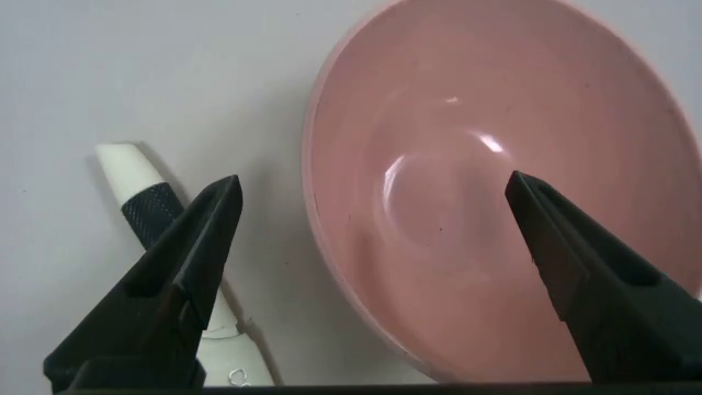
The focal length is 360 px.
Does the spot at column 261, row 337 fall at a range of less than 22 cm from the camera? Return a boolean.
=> true
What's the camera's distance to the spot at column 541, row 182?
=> About 11.1 cm.
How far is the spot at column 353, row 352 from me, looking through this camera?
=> 16.6 cm, roughly.
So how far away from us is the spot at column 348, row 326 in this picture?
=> I'd estimate 16.9 cm.
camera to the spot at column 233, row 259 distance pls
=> Close to 16.7 cm.
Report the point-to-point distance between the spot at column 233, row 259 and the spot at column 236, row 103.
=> Somewhere around 8.1 cm.
